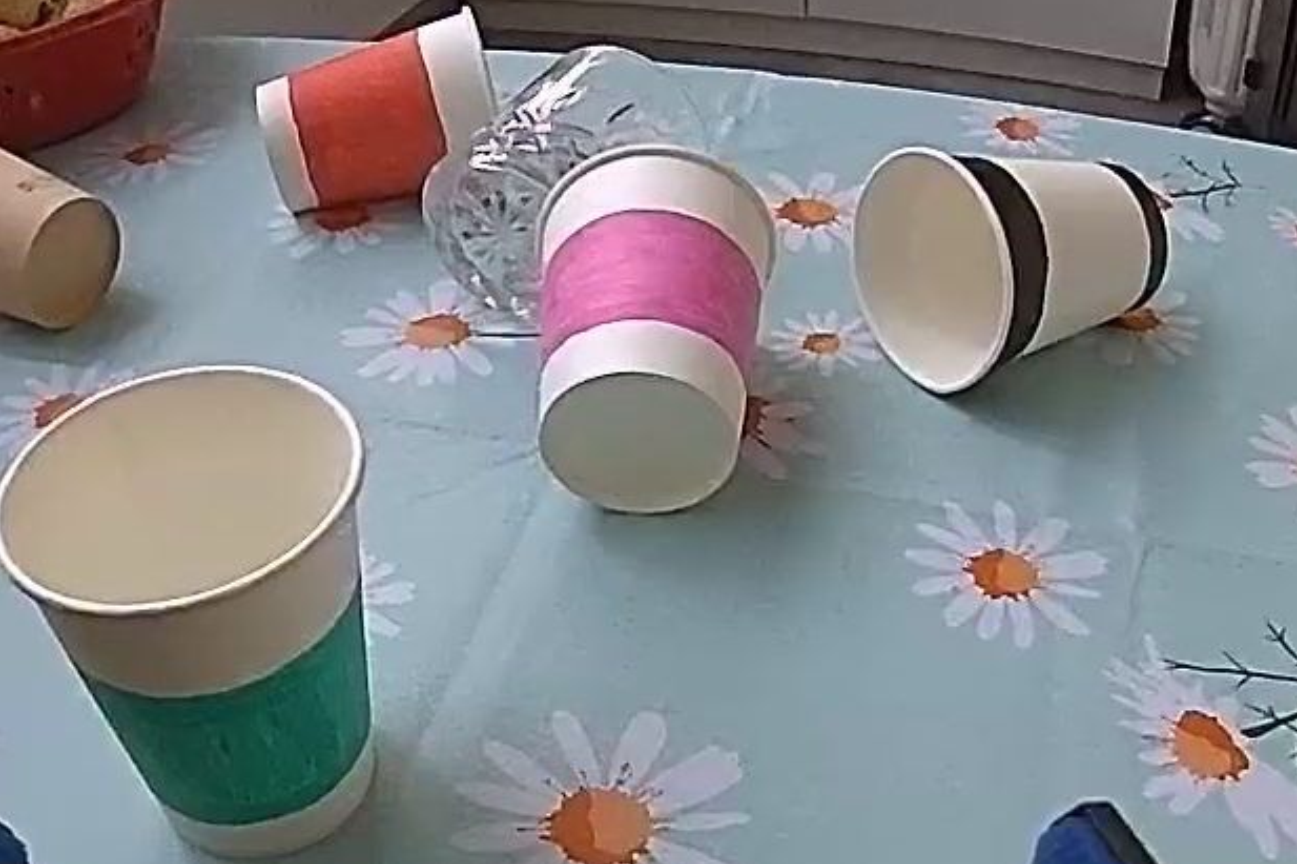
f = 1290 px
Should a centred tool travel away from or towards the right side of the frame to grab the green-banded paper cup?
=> Away from.
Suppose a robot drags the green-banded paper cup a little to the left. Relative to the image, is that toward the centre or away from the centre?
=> Away from the centre.
